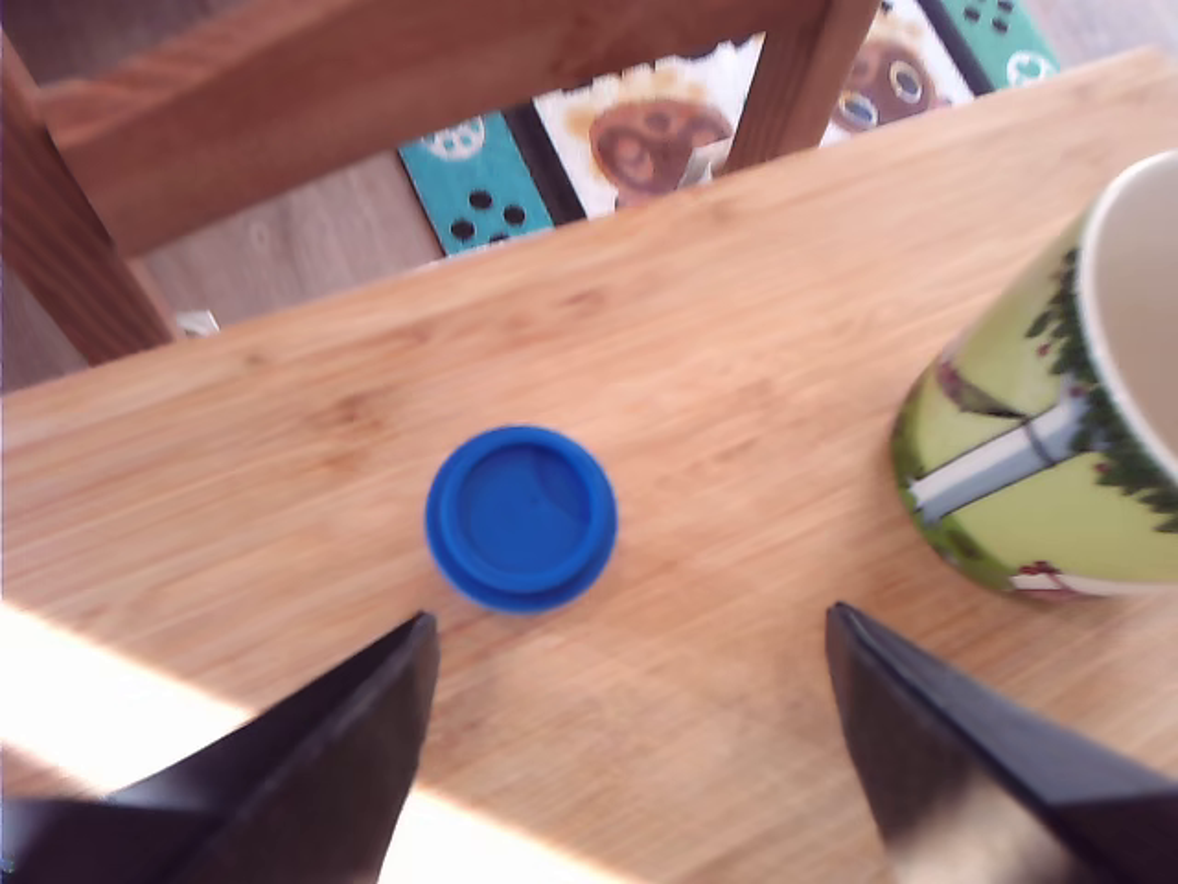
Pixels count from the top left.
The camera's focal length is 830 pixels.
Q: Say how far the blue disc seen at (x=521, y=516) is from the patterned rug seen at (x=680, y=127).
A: 1075 millimeters.
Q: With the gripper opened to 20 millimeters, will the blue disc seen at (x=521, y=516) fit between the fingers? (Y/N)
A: N.
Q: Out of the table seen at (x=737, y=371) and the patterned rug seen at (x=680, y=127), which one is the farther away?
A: The patterned rug.
